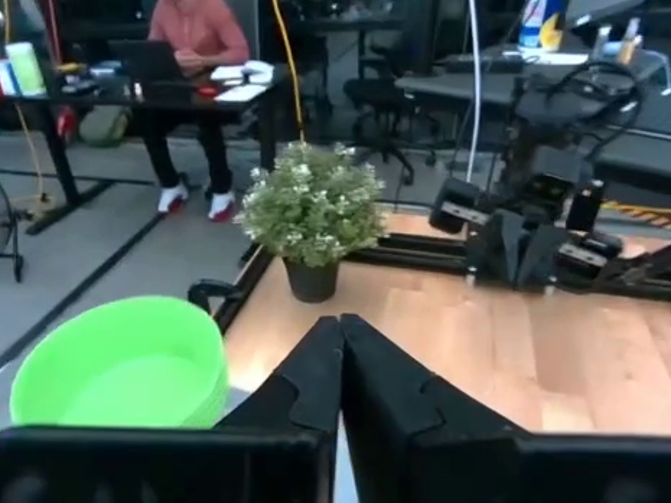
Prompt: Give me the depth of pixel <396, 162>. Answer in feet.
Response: 10.1 feet.

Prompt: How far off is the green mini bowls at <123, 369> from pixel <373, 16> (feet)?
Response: 10.4 feet.

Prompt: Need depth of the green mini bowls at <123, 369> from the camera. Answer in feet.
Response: 1.0 feet.

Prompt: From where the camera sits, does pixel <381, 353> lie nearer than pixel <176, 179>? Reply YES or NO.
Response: YES.

